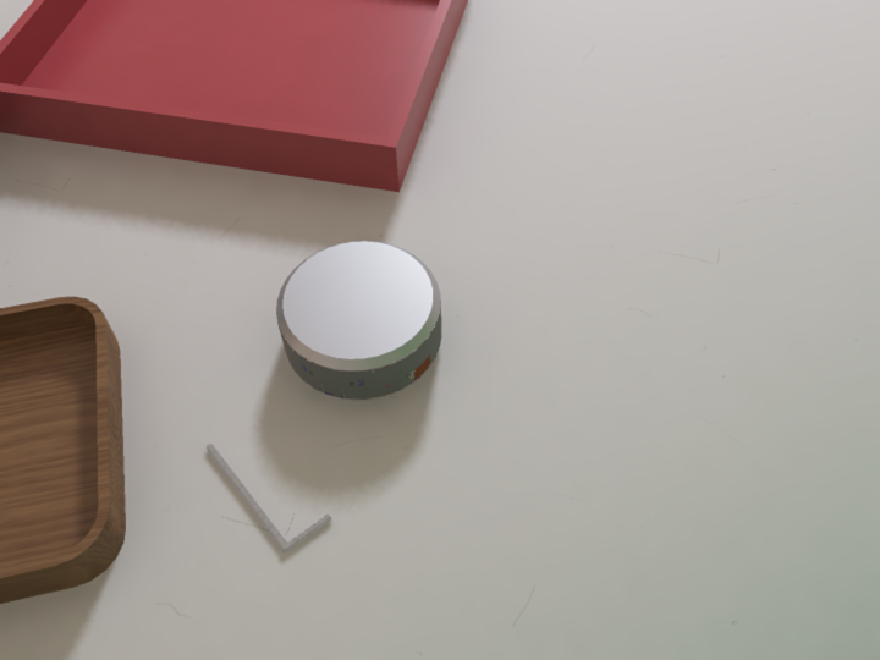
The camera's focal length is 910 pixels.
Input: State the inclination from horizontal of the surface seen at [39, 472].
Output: About 0 deg
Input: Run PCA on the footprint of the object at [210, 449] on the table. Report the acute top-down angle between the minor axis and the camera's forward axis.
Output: About 51 deg
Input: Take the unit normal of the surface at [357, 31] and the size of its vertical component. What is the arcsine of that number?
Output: About 90 deg
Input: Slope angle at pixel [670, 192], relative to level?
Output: About 0 deg
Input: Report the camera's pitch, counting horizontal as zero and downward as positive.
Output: About 53 deg
